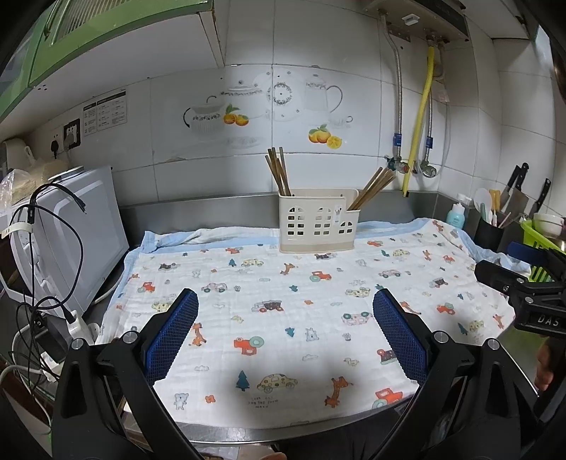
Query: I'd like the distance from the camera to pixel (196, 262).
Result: It's roughly 0.482 m from the lens.
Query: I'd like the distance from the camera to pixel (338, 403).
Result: It's roughly 0.202 m from the lens.
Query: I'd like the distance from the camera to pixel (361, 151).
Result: It's roughly 0.604 m from the lens.
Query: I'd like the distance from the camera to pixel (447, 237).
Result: It's roughly 0.576 m from the lens.
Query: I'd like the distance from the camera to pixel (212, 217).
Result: It's roughly 0.574 m from the lens.
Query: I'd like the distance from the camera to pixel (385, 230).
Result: It's roughly 0.653 m from the lens.
